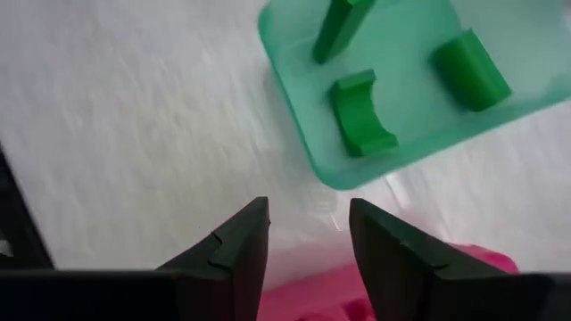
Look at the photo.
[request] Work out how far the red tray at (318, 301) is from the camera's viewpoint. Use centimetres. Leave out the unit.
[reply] 19.7
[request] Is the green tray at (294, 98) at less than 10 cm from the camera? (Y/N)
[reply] N
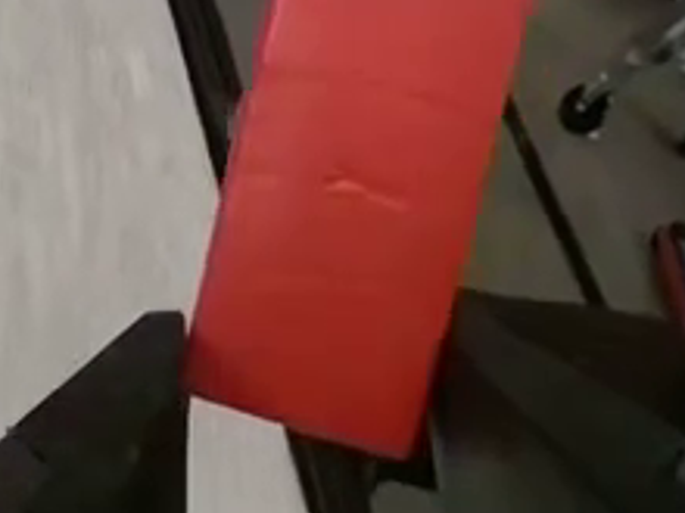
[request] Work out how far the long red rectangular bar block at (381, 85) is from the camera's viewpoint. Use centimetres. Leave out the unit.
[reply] 8.9
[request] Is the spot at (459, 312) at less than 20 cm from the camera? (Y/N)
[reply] Y
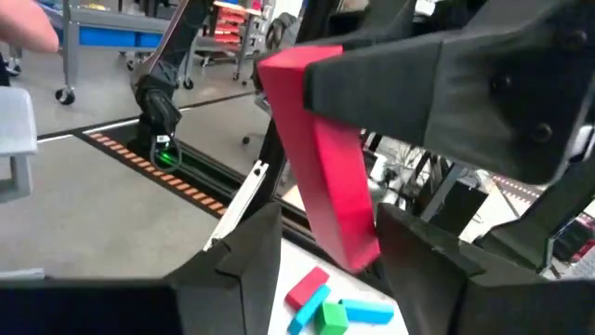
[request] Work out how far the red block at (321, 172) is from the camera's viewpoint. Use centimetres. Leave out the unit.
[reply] 9.5
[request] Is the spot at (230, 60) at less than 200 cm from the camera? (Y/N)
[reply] N
